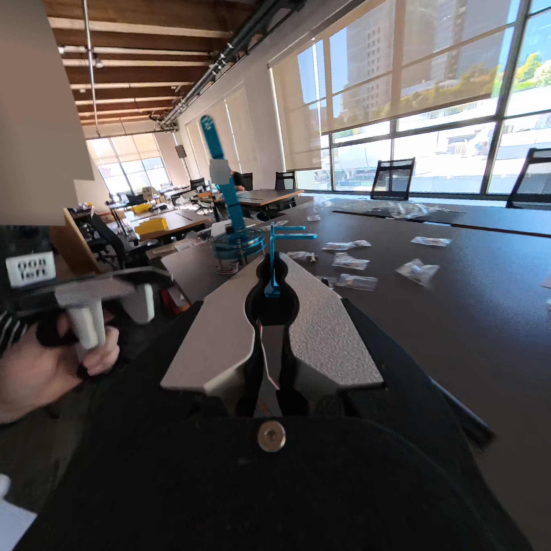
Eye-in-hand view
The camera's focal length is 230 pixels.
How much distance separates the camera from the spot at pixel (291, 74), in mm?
4252mm from the camera.

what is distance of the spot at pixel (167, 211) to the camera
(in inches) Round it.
138in.

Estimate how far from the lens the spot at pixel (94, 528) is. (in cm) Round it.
About 4cm from the camera.

